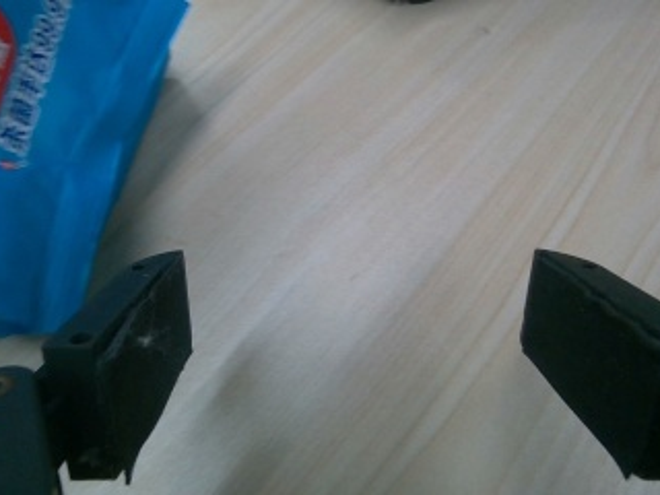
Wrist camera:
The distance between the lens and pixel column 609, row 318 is 7.4 centimetres.
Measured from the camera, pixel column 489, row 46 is 18.3 centimetres away.
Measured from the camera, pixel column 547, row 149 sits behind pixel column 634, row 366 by 9.1 centimetres.
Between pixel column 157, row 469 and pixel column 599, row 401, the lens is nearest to pixel column 599, row 401.
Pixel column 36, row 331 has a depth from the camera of 10.4 centimetres.
